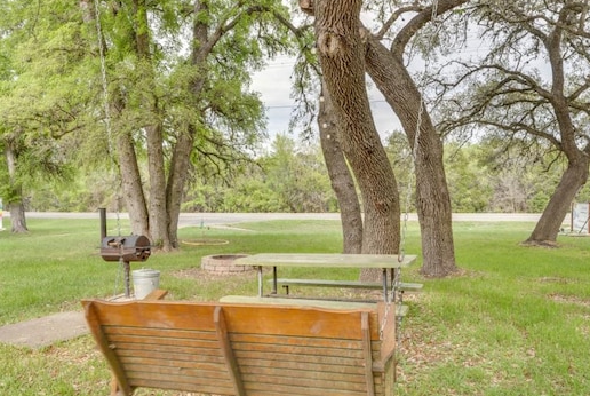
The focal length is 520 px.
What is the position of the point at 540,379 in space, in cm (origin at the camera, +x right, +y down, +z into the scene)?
(186, 138, 403)

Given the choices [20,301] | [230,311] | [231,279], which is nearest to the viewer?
[230,311]

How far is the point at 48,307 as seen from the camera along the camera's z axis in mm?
6790

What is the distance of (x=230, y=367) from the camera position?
2648mm

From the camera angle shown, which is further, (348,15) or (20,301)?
(20,301)

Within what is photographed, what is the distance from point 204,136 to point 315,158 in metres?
25.6

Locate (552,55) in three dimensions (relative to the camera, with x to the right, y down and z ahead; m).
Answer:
(6.90, -3.82, 14.12)

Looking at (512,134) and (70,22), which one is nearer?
(70,22)

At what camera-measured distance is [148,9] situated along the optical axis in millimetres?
11716

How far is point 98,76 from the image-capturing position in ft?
35.7

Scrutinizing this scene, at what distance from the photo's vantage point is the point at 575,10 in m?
12.1

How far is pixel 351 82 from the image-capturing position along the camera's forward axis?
5408mm

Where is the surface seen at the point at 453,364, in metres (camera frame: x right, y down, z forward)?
(1.33, 1.40, 4.43)

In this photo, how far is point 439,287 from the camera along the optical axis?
789 cm

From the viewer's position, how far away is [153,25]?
12304 millimetres

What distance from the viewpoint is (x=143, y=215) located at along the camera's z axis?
1320 centimetres

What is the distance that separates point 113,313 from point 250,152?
43.9ft

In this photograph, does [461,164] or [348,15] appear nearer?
[348,15]

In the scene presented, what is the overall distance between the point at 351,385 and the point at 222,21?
37.3 feet

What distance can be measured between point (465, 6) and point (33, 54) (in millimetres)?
9826

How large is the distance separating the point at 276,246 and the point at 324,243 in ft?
6.10

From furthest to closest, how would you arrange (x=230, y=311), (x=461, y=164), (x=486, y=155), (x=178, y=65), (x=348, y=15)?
(x=461, y=164) → (x=486, y=155) → (x=178, y=65) → (x=348, y=15) → (x=230, y=311)

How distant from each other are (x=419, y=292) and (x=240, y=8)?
8.38 m
